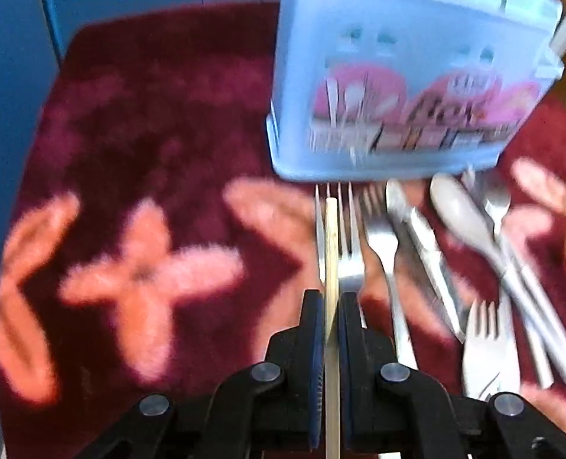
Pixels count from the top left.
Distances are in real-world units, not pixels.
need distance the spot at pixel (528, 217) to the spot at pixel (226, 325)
The distance is about 242 millimetres.

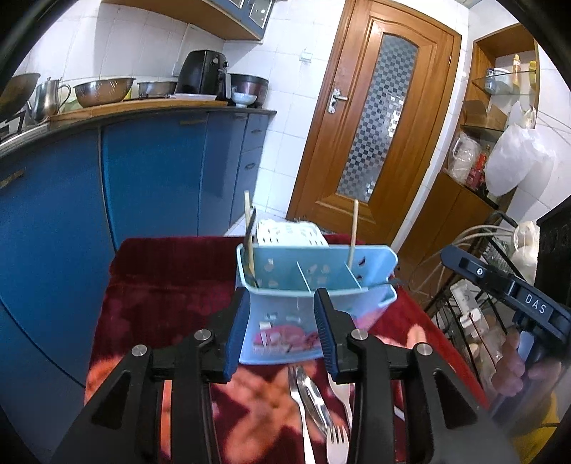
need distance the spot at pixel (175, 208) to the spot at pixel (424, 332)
The distance is about 847 millimetres.

